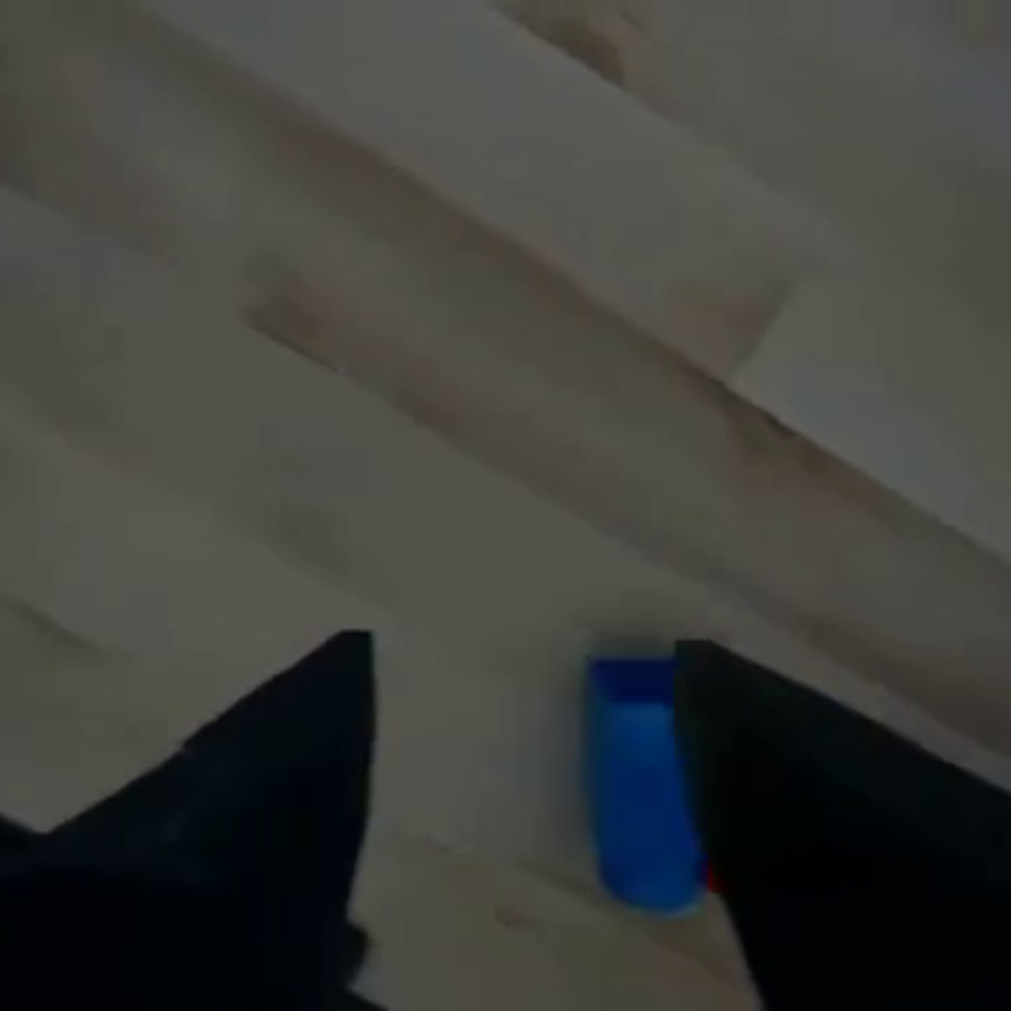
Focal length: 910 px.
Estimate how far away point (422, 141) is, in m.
0.214
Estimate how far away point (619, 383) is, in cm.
22.4
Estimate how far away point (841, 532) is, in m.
0.231
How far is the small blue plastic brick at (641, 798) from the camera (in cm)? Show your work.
Physical span ≈ 6.2 cm
Endpoints: (619, 657), (659, 912)
Span in pixels = √((659 − 619)² + (912 − 657)²) = 258 px
Depth = focal length × physical span / span in pixels = 910 × 6.2 / 258 = 21.9 cm
